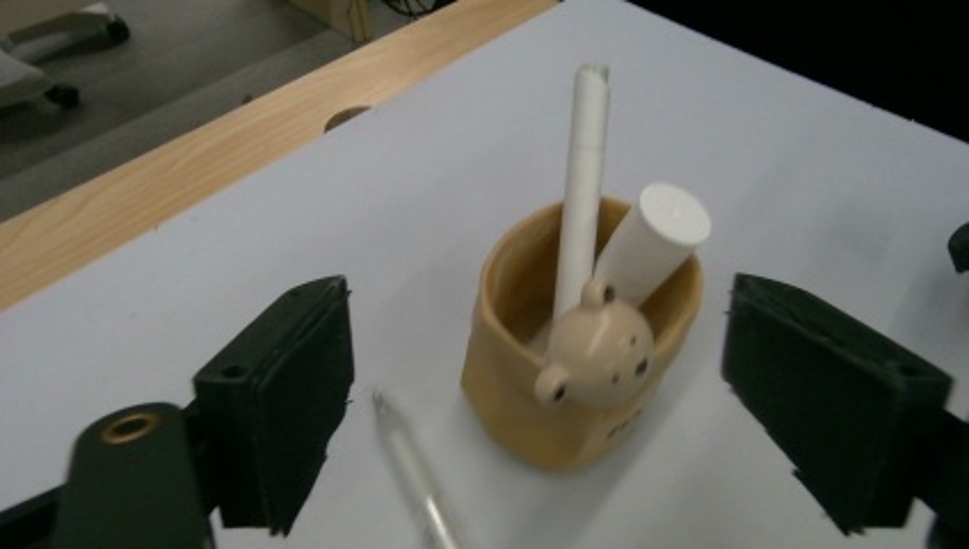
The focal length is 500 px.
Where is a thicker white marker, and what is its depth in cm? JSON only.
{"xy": [654, 243], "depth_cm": 15.1}
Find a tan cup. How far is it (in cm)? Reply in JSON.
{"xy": [519, 396], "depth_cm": 16.5}
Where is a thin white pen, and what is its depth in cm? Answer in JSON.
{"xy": [583, 195], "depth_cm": 17.3}
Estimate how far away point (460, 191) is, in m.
0.30
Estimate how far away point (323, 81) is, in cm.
39.5
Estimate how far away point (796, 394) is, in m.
0.07
